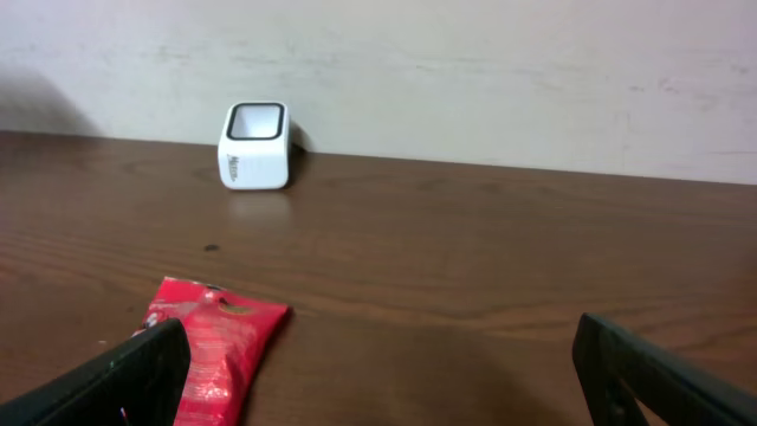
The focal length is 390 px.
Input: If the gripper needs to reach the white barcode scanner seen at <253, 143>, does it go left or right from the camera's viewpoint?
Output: left
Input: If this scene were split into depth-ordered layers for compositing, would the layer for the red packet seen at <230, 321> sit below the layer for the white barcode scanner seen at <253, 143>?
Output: no
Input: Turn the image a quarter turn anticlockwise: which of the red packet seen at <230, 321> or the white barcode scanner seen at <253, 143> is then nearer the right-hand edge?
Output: the red packet
